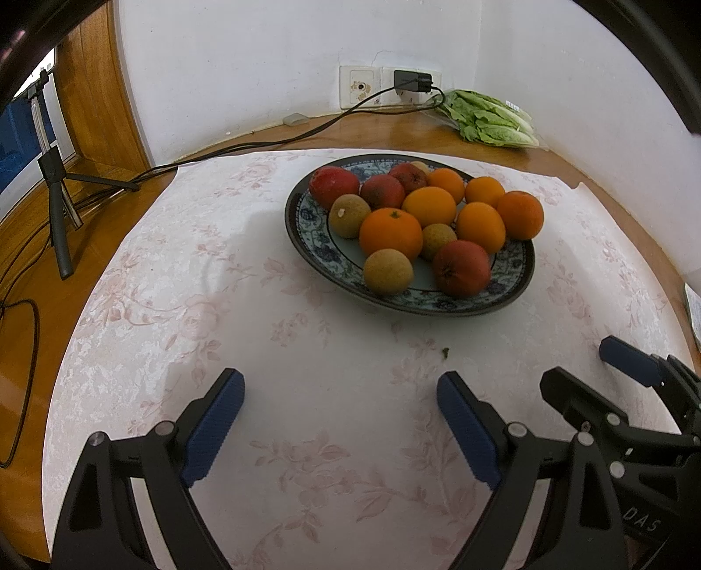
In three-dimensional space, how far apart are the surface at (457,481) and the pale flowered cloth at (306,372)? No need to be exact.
Approx. 85 mm

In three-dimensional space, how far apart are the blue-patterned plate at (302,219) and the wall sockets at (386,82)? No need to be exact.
Approx. 433 mm

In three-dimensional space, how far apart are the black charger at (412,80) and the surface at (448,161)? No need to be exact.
Approx. 220 mm

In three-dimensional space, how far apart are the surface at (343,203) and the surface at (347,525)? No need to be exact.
Approx. 164 mm

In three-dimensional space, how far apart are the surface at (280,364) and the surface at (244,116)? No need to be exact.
Approx. 389 mm

